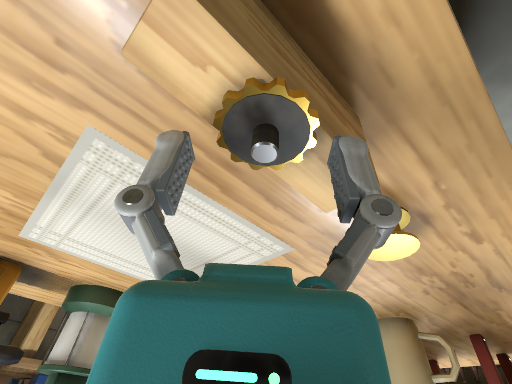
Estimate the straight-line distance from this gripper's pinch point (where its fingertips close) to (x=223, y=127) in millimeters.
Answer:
21

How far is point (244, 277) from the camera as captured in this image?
0.065 meters

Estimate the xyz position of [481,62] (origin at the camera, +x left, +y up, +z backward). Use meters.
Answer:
(-0.815, 0.468, -1.007)

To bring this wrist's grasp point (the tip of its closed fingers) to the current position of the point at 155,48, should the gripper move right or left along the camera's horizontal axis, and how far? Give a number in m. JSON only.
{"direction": "left", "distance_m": 0.040}

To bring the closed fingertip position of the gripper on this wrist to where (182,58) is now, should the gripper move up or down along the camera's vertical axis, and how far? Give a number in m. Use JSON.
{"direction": "up", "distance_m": 0.036}

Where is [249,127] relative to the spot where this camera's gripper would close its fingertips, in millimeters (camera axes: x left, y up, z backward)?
(5, 12, -5)

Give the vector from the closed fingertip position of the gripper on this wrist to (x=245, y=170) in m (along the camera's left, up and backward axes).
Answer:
(0.011, 0.003, -0.134)

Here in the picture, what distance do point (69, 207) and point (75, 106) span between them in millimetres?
150

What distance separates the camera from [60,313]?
203.5 centimetres

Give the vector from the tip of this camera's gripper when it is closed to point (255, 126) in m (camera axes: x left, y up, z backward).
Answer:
(0.002, 0.012, -0.004)

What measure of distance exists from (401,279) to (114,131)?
0.409 meters

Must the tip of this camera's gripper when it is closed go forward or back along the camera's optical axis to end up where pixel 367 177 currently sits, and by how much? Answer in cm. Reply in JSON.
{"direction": "back", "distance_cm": 2.1}

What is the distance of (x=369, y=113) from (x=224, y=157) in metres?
0.120

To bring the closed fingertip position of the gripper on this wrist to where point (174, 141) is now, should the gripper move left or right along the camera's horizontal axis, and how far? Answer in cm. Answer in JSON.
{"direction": "left", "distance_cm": 3.4}

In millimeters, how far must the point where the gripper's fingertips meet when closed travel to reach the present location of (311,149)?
34

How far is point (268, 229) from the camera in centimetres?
32.4

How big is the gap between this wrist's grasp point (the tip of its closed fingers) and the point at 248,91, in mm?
25

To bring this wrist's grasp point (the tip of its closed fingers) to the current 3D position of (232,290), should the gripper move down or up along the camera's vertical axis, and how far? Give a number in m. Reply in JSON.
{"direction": "down", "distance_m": 0.038}

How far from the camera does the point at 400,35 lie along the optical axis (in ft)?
0.530

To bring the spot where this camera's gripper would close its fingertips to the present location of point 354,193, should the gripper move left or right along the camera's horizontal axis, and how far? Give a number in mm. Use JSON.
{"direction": "right", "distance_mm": 31}
